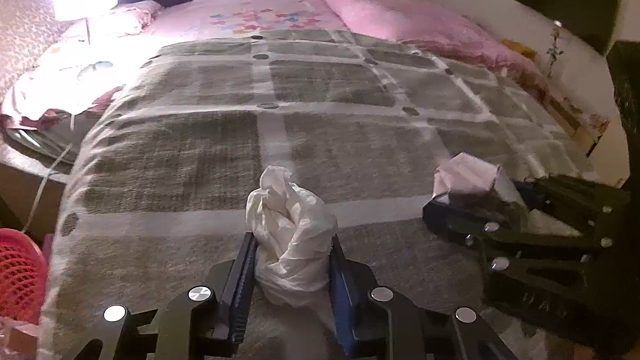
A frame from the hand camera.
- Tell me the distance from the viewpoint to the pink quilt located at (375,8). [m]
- around 0.705 metres
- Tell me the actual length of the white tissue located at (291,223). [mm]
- around 50 millimetres
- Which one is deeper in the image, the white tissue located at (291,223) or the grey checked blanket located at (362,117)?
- the grey checked blanket
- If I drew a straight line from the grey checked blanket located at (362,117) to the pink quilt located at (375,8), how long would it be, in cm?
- around 69.1 centimetres
